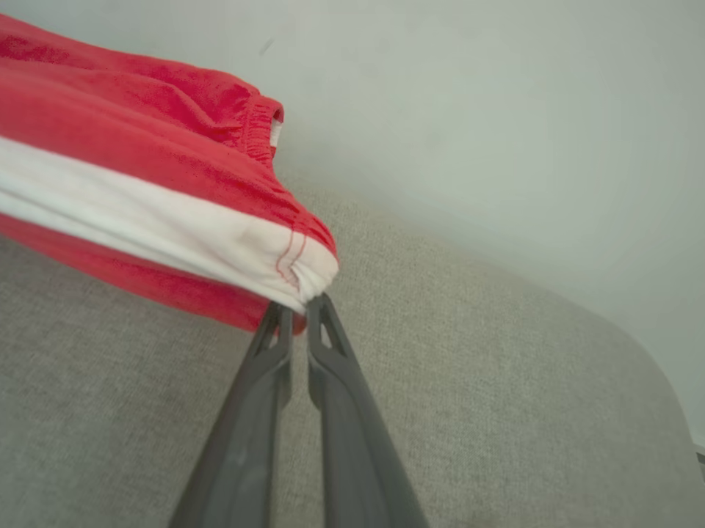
how far away is point [680, 134] from the camera in this shot
[a] 50.7 centimeters
[b] 30.2 centimeters
Answer: [b] 30.2 centimeters
In this photo, does point [456, 482] lie less than 30 centimeters from the point the shot was taken from?
[a] No
[b] Yes
Answer: [b] Yes
From the camera's point of view, is point [653, 430] more than 13 centimeters away?
[a] No
[b] Yes
Answer: [b] Yes
How far is point [438, 361] from where the picture was taken?
[a] 44.7 centimeters
[b] 20.6 centimeters
[c] 14.0 centimeters
[d] 30.4 centimeters
Answer: [b] 20.6 centimeters
Quick check: how far is point [575, 80] from point [437, 45]?
[a] 4.9 centimeters
[b] 49.2 centimeters
[c] 22.9 centimeters
[d] 10.6 centimeters
Answer: [d] 10.6 centimeters
Looking at this photo, what's the depth of point [499, 94]?
[a] 17.1 centimeters
[b] 30.3 centimeters
[c] 9.7 centimeters
Answer: [b] 30.3 centimeters
depth of point [437, 45]
[a] 13.9 centimeters
[b] 28.2 centimeters
Answer: [b] 28.2 centimeters
In this photo, does point [575, 80] lie less than 60 centimeters from the point the shot was taken from?
[a] Yes
[b] No
Answer: [a] Yes
